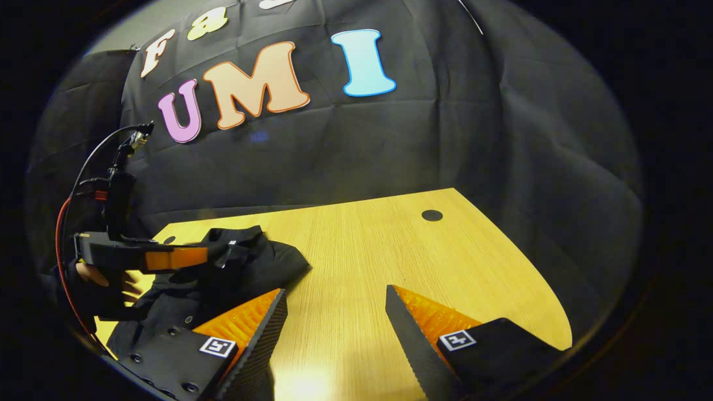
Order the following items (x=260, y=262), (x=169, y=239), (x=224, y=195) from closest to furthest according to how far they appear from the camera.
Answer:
(x=260, y=262)
(x=169, y=239)
(x=224, y=195)

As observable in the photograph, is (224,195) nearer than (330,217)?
No

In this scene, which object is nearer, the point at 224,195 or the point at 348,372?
the point at 348,372

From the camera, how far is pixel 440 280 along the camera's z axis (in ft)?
1.05

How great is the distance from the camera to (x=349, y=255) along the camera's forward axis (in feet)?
1.37

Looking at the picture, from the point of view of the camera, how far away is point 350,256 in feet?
1.36

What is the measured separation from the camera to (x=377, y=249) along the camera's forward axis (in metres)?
0.43

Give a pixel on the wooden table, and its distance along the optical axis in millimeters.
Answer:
(373, 270), 369 millimeters

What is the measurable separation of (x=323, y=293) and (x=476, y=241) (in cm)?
33.5

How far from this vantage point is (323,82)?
569 mm

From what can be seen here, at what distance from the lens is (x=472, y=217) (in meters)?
0.49

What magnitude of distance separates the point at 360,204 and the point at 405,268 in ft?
1.01

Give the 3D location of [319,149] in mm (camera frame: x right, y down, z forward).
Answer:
(-116, -188, 668)

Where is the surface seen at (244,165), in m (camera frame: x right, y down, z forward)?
(-0.406, -0.157, 0.704)

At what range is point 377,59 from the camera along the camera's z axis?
1.708 feet

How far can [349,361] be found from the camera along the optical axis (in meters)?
0.20

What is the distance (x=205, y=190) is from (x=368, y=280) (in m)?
0.82

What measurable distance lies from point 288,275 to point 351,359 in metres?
0.20
